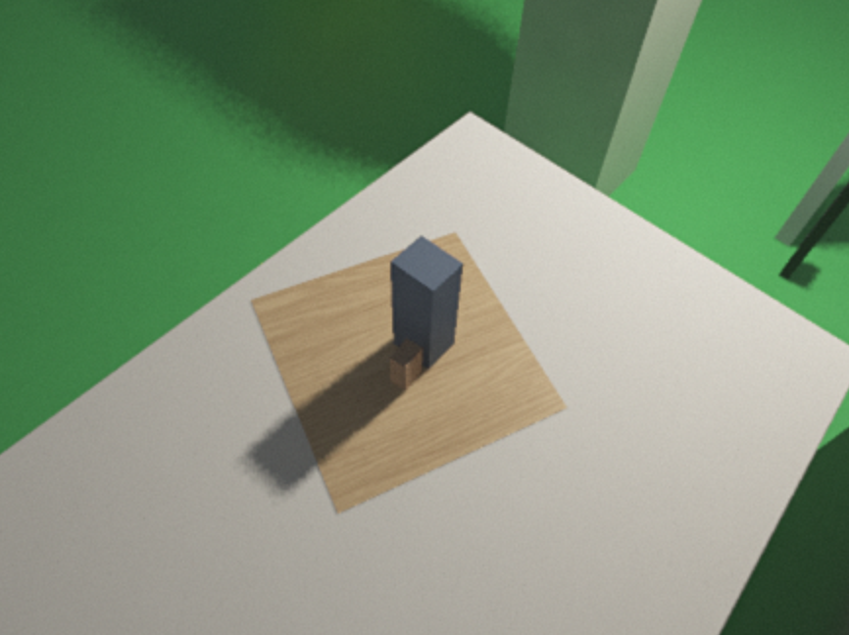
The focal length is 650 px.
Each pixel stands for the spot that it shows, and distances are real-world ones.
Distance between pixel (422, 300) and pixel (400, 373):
0.11 m
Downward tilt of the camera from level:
56°
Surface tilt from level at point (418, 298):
90°
